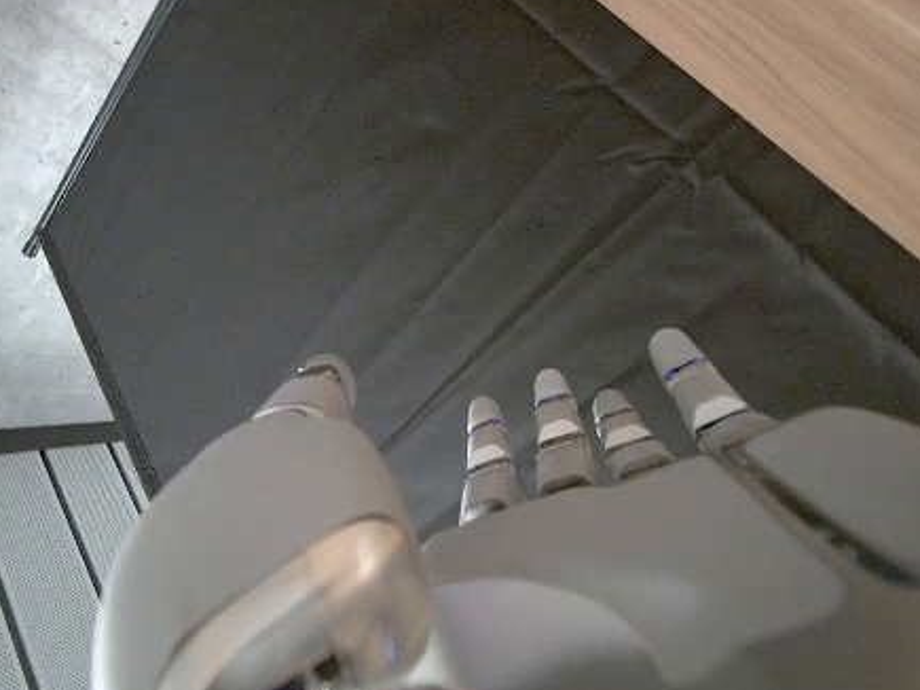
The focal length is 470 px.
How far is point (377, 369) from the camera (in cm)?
55.5
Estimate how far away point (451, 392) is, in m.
0.516
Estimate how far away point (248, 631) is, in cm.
4.3
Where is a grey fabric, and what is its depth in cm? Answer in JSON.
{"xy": [417, 180], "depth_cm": 54.8}
